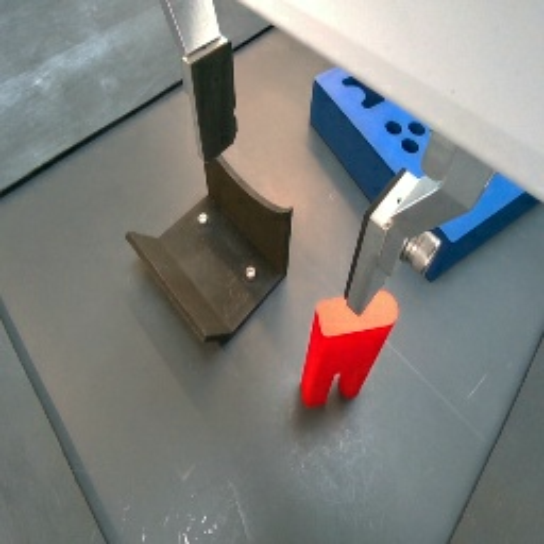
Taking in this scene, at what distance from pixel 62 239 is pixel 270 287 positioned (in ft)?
0.767

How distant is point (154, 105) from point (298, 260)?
0.282 m

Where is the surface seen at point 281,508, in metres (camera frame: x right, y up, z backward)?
(0.012, -0.136, -0.251)

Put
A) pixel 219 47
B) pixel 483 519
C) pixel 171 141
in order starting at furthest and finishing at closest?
pixel 171 141, pixel 483 519, pixel 219 47

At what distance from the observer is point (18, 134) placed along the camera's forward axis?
0.391m

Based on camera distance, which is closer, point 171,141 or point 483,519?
point 483,519

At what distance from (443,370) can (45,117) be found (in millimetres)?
492

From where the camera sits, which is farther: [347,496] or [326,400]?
[326,400]

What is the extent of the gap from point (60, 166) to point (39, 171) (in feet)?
0.080

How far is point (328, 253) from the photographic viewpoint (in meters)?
0.357

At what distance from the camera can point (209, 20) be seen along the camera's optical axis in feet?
0.435

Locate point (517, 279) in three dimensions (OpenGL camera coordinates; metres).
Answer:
(0.265, -0.006, -0.345)

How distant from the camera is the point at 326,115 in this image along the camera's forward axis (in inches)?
16.41

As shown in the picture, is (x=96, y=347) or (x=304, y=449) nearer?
(x=304, y=449)

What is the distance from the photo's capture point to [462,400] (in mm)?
289

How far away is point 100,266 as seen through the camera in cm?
34.7

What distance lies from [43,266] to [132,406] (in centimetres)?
16.3

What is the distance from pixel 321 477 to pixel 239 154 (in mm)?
297

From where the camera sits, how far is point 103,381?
293 millimetres

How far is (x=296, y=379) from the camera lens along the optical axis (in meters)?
0.296

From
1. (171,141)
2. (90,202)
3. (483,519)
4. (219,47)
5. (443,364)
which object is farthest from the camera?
(171,141)

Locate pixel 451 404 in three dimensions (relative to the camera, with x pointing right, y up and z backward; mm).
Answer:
(162, -87, -287)

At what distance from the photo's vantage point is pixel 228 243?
1.156 ft
